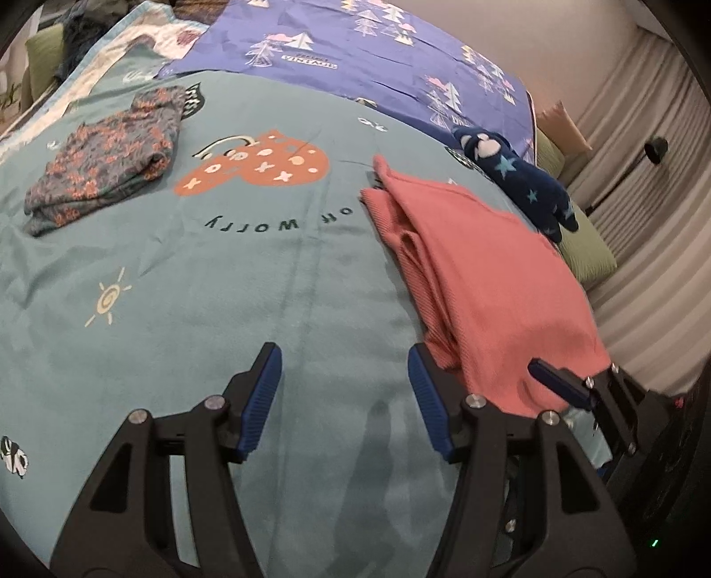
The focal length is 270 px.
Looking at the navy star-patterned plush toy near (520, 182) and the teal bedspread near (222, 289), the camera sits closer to the teal bedspread.
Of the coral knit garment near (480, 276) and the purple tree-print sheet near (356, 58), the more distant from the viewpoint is the purple tree-print sheet.
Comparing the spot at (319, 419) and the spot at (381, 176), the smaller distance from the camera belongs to the spot at (319, 419).
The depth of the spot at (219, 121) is 0.303 metres.
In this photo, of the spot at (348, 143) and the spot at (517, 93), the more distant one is the spot at (517, 93).
